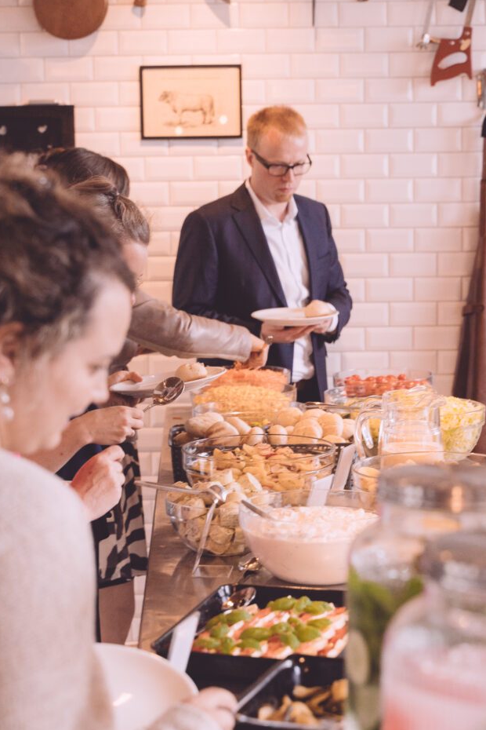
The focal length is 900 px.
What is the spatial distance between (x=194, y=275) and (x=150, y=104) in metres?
1.01

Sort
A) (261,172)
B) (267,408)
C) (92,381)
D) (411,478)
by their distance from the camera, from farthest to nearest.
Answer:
(261,172) > (267,408) > (92,381) > (411,478)

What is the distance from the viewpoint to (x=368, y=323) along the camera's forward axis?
501 centimetres

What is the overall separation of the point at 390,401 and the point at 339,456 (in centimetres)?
19

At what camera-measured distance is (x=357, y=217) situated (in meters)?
4.95

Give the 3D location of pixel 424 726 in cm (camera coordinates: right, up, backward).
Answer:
(14, -29, -71)

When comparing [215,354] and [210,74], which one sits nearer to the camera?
[215,354]

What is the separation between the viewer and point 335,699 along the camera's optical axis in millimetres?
1097

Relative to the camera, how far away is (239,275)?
4529 mm

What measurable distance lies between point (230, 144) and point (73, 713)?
4.23 meters

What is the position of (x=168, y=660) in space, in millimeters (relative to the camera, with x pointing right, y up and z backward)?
(-103, -411, -1255)

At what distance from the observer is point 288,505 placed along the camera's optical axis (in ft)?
6.05

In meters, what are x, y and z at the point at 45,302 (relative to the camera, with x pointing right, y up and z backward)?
(-0.22, 0.07, -1.02)

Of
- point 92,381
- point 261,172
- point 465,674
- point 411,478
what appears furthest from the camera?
point 261,172

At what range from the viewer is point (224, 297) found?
15.1 ft

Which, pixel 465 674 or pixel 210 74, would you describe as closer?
pixel 465 674

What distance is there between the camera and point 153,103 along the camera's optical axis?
4787 millimetres

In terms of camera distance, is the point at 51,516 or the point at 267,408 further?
the point at 267,408

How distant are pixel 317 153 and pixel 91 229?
399 centimetres

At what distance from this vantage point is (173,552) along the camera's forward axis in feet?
6.32

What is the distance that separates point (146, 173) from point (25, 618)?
164 inches

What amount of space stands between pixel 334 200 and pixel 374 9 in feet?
3.35

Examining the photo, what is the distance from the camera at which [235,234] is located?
4.54m
